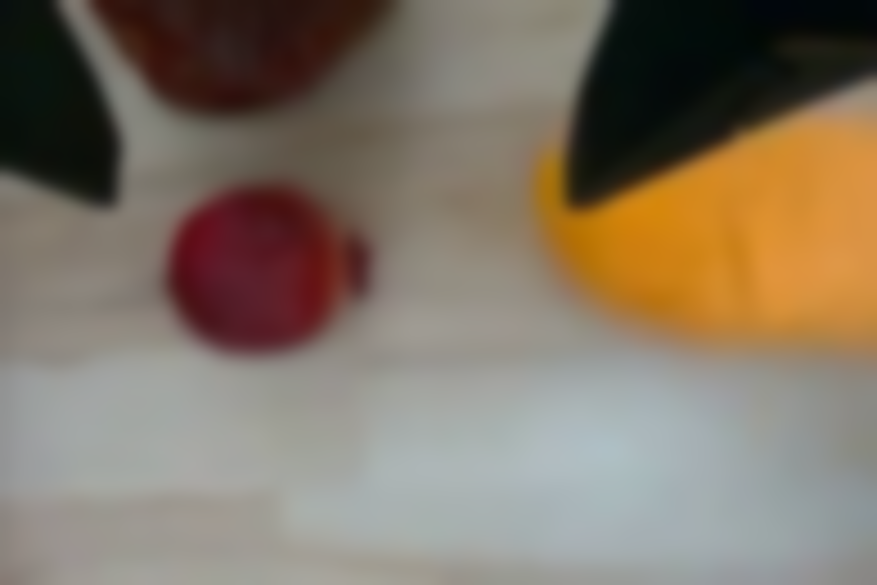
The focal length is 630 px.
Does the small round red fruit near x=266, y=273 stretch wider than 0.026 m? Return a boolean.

True

